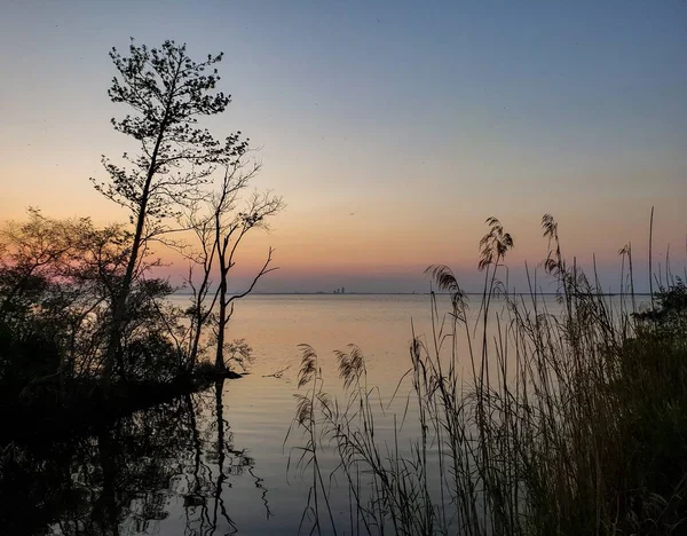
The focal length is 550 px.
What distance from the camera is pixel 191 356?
916 inches

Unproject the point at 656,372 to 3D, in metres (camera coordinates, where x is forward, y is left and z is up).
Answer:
(5.93, -3.41, -1.14)

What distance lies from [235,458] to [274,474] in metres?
1.65

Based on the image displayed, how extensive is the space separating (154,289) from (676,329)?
1600 cm

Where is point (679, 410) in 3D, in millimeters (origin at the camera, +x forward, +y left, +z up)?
(4895, -3015, -1279)

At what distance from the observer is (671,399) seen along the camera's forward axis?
17.2ft

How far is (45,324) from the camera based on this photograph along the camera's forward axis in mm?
14445

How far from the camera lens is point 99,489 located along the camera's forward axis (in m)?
9.82

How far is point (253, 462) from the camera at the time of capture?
39.2ft

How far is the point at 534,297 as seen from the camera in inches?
250

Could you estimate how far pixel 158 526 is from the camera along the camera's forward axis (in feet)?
26.6

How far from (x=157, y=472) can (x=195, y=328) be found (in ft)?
47.3

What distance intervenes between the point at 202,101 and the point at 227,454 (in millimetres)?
11777

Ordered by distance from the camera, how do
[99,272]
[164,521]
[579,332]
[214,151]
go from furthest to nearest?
1. [214,151]
2. [99,272]
3. [164,521]
4. [579,332]

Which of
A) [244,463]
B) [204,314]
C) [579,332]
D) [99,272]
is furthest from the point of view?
[204,314]

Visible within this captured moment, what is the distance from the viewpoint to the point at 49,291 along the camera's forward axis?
1545 centimetres

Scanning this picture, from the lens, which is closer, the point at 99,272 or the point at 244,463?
the point at 244,463

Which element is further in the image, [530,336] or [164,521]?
[164,521]

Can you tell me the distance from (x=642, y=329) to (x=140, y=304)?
1579 cm

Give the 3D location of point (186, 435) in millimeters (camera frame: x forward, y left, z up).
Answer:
(14758, 4259, -4537)

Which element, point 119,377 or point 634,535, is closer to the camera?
point 634,535

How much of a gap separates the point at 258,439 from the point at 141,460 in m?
3.20

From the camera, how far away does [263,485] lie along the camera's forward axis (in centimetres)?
1021
